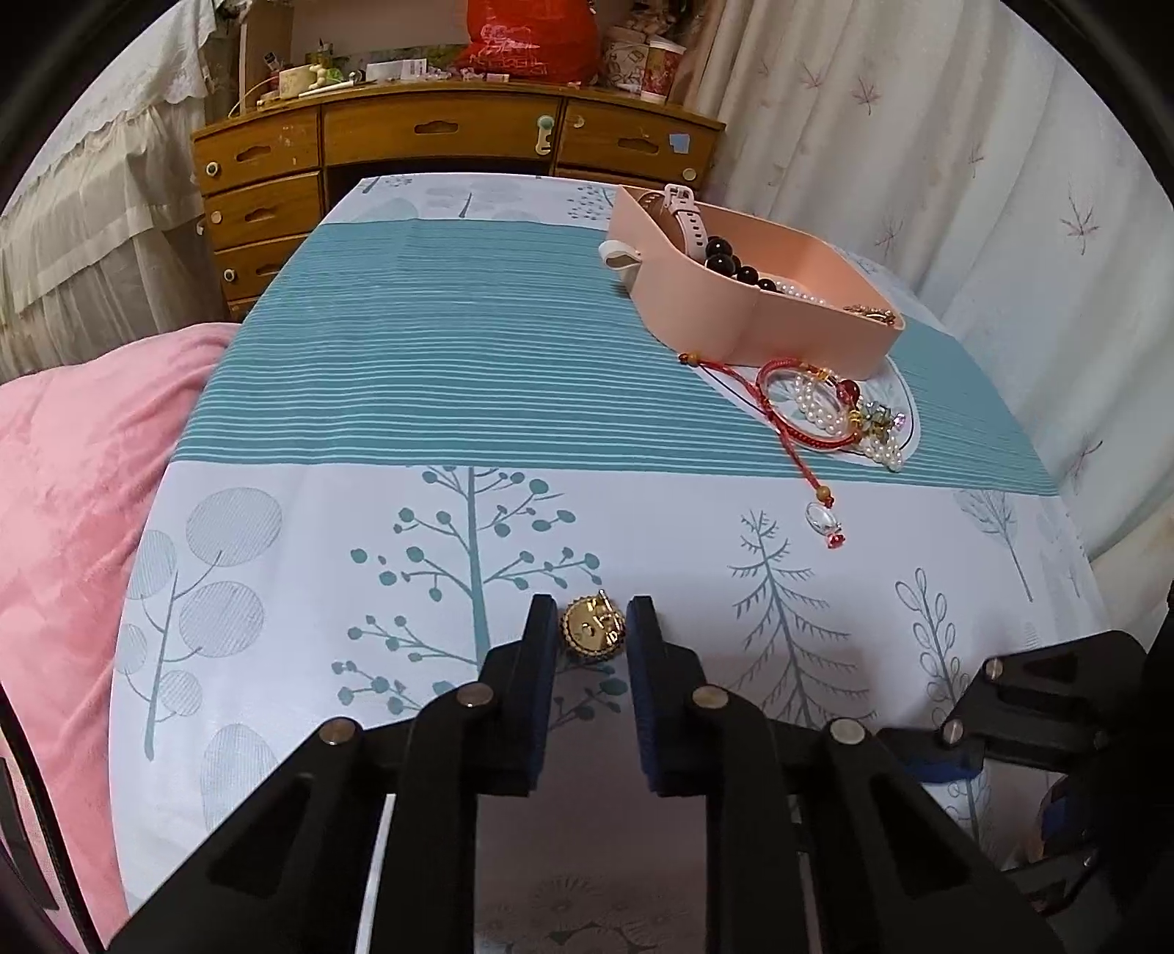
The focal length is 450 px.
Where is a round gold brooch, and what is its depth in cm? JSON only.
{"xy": [591, 630], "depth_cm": 12.7}
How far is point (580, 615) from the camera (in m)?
0.13
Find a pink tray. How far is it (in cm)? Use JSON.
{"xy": [778, 302], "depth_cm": 18.8}
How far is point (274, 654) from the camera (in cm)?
10.6
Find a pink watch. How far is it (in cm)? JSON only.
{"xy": [679, 213], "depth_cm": 21.6}
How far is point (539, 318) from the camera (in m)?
0.21
